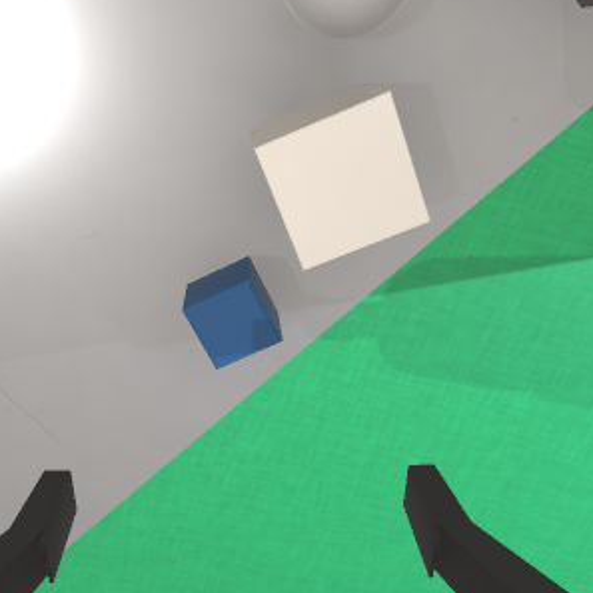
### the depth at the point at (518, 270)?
Around 23.5 centimeters.

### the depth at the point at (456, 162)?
Around 21.3 centimeters.

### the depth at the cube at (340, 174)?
Around 16.9 centimeters.

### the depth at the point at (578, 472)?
Around 28.0 centimeters.

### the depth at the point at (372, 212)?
Around 17.4 centimeters.

